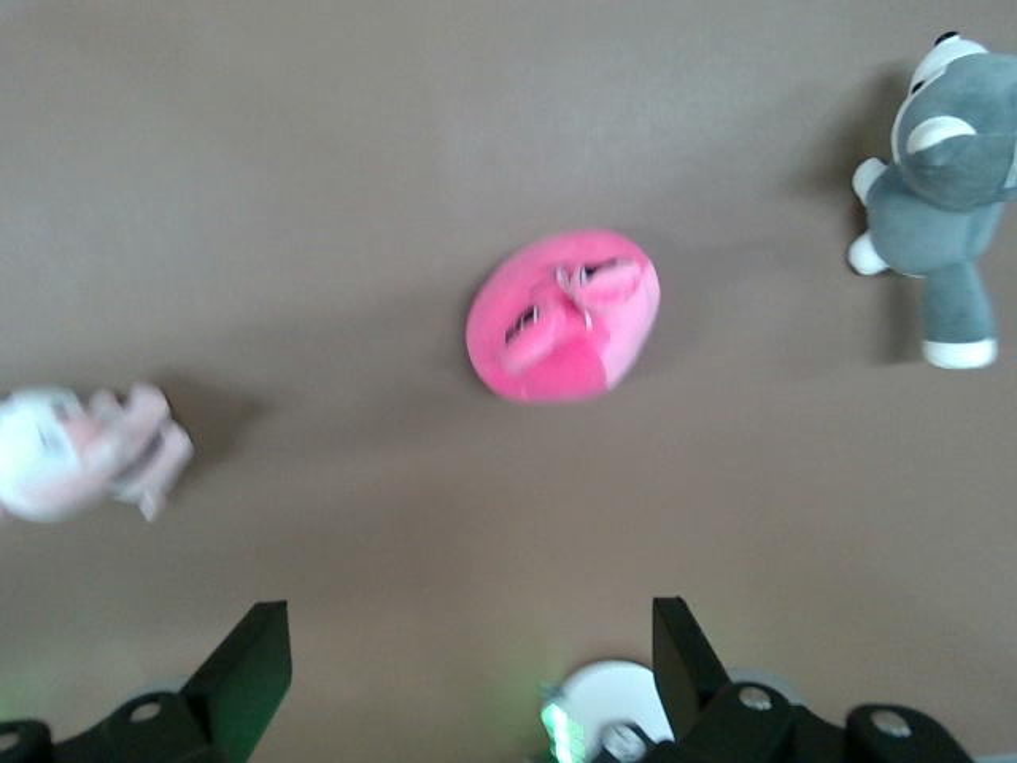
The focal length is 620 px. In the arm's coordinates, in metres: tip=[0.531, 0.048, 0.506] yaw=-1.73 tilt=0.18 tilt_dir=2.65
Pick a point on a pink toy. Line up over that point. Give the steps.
Pink toy: at (560, 325)
Where the gripper would land: (517, 346)
Error right in the picture ~ 0.033 m
Error up in the picture ~ 0.013 m
Picture right, in the arm's axes = (cos(yaw), sin(yaw)) = (cos(-1.73), sin(-1.73)) = (-0.159, -0.987)
Picture up, in the arm's axes = (-sin(yaw), cos(yaw)) = (0.987, -0.159)
Move = error right * picture right + error up * picture up = 0.033 * (-0.159, -0.987) + 0.013 * (0.987, -0.159) = (0.008, -0.035) m
New position = tip + move = (0.531, 0.048) + (0.008, -0.035) = (0.539, 0.013) m
Length of the move = sqrt(0.008**2 + (-0.035)**2) = 0.036 m
Already lined up (within 0.02 m)? 0.036 >= 0.02, so no
